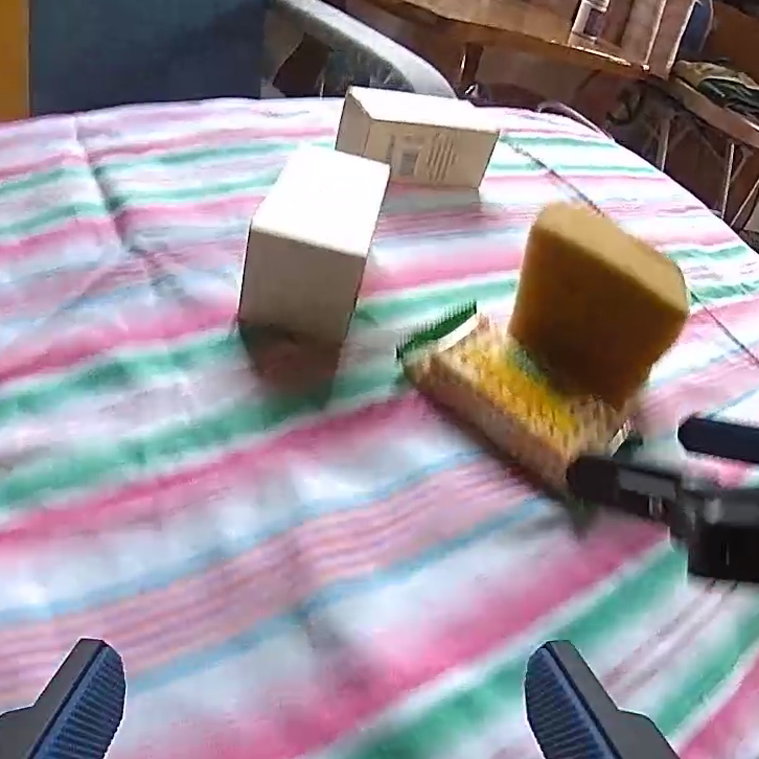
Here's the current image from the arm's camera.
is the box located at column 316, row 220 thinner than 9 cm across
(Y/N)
Y
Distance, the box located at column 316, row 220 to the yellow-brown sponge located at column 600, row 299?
around 13.1 cm
